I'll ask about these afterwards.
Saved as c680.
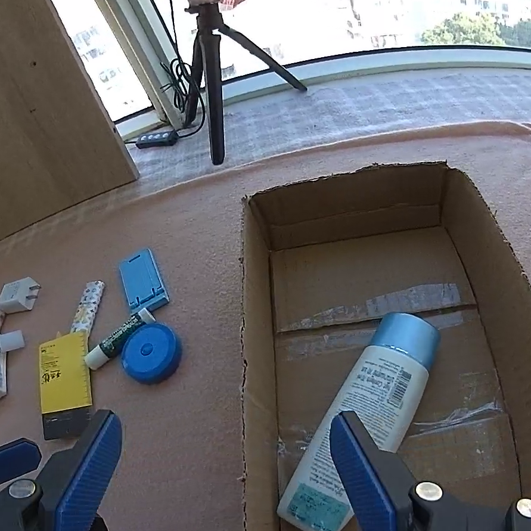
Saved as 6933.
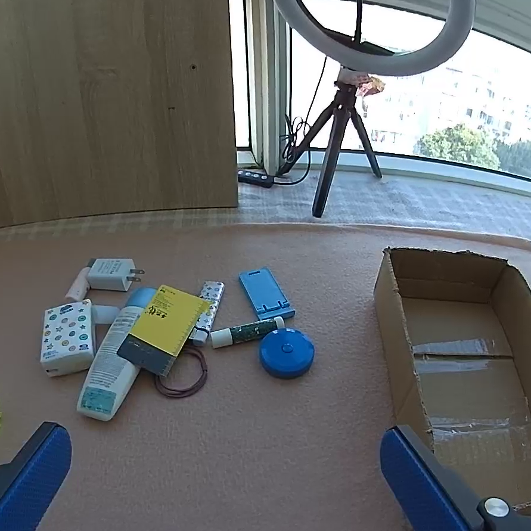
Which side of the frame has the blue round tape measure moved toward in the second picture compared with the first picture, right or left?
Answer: right
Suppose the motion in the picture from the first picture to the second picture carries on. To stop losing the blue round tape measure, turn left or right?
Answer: right
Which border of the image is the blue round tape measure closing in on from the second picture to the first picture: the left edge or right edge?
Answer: left edge
